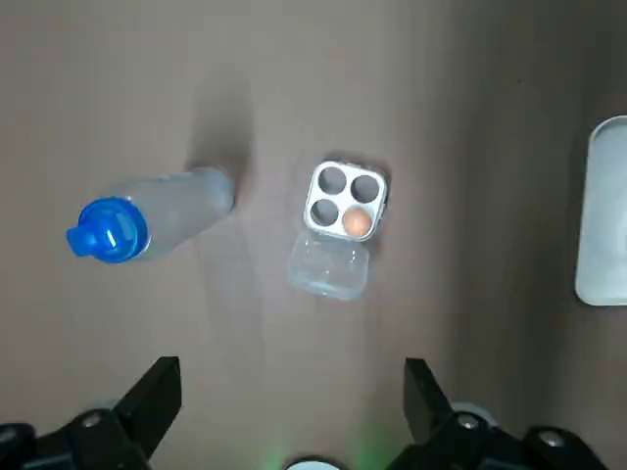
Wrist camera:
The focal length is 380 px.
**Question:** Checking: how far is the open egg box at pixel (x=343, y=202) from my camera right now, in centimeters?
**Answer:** About 53.5 centimeters.

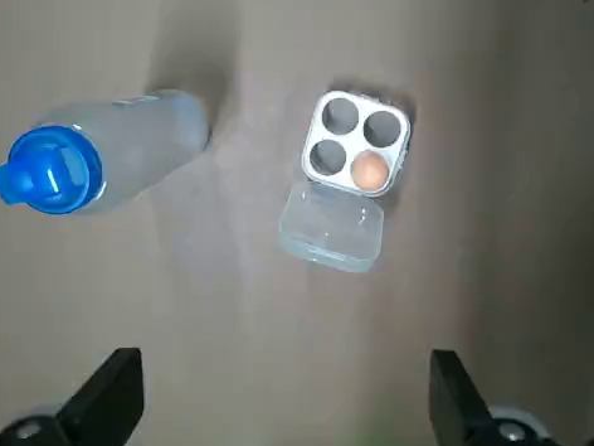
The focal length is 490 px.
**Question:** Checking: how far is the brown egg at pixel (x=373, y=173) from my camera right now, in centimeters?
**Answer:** About 50.9 centimeters.

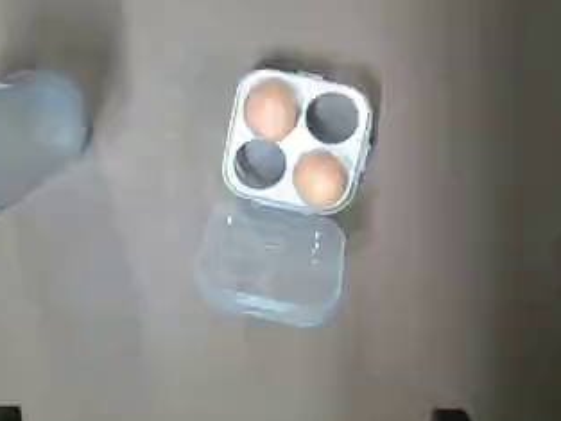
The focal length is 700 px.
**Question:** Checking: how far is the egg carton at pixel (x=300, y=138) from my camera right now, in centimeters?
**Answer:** About 52.7 centimeters.

